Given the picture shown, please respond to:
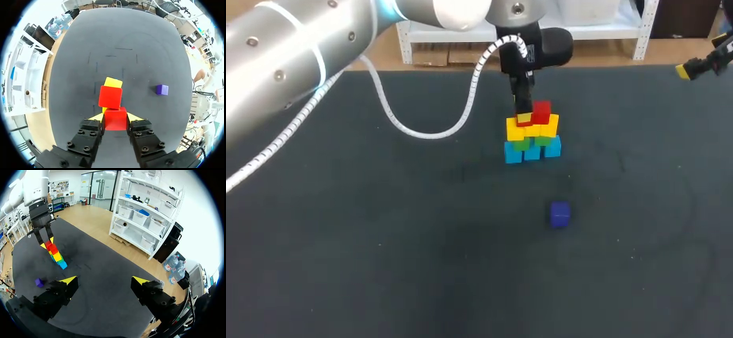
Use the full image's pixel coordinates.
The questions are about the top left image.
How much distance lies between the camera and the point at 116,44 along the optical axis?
0.236m

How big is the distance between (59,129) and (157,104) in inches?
15.44

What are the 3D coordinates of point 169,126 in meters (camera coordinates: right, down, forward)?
(0.223, 0.167, 0.207)

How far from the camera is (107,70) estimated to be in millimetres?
226

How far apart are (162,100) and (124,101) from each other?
0.141 metres

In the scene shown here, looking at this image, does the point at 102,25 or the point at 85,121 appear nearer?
the point at 85,121

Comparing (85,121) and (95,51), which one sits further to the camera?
(95,51)

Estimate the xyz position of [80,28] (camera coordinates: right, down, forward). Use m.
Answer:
(-0.173, -0.280, 0.247)

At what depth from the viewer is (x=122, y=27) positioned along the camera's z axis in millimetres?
246

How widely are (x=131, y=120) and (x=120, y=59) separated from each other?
0.197 meters

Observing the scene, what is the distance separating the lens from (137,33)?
0.800ft

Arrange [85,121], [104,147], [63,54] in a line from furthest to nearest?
[63,54] > [104,147] > [85,121]

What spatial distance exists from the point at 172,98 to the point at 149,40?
9.94 inches

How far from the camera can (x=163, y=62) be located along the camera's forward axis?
9.14 inches

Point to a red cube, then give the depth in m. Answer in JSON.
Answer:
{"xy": [115, 119], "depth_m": 0.095}

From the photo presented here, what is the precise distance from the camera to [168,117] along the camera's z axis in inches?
8.30

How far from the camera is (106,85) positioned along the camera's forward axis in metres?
0.136

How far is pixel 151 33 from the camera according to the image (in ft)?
0.808
